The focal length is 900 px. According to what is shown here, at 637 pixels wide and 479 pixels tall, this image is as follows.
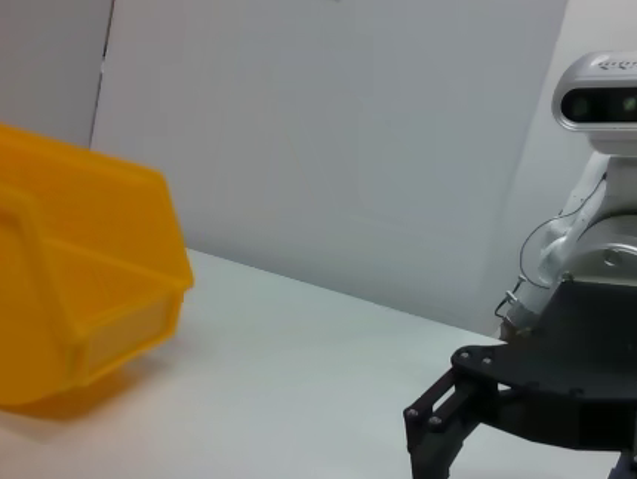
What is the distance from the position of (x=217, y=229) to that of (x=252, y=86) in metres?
0.140

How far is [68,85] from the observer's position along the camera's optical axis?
808 millimetres

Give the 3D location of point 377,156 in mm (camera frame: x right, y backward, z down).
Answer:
(53, -835, -76)

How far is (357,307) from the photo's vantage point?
0.796m

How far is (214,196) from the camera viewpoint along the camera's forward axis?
2.846 ft

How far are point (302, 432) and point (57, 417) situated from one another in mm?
142

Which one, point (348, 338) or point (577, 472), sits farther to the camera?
point (348, 338)

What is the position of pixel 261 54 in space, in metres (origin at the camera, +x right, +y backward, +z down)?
(-0.052, -0.835, -0.169)

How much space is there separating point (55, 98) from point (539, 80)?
1.380ft

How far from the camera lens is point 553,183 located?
8.225 feet

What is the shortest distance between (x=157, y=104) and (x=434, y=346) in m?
0.349

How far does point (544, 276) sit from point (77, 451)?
171.8 cm

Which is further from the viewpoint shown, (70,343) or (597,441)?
(70,343)

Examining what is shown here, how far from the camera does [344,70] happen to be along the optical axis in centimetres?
82.6

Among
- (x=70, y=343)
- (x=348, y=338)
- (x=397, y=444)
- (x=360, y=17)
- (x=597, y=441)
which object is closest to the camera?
(x=597, y=441)

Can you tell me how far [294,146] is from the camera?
84.6 cm

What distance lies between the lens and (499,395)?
36.0cm

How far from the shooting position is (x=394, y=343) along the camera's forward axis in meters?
0.722

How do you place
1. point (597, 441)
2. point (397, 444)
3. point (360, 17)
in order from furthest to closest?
point (360, 17) > point (397, 444) > point (597, 441)

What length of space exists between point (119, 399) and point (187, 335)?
0.128 meters

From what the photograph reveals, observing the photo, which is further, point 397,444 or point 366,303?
point 366,303

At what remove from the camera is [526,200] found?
2.527 metres

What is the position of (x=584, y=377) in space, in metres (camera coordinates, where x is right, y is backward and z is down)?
(0.102, -0.354, 0.053)
